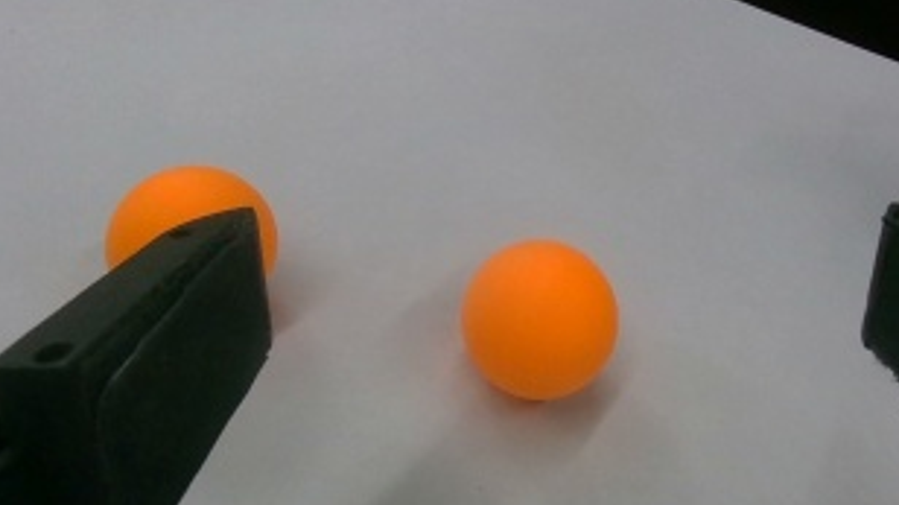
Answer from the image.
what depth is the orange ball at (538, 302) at 14.8 centimeters
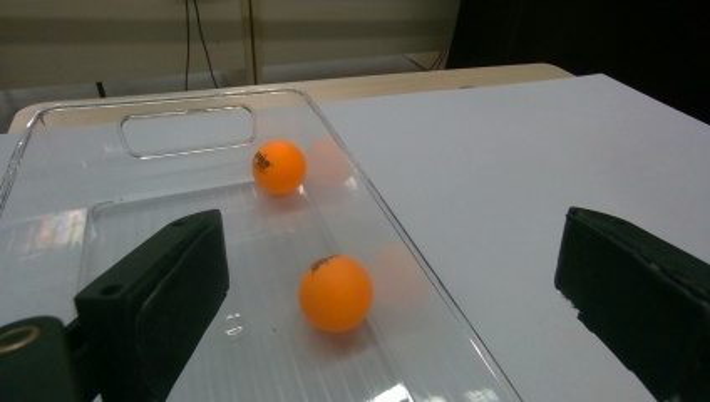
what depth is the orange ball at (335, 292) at 18.3 centimeters
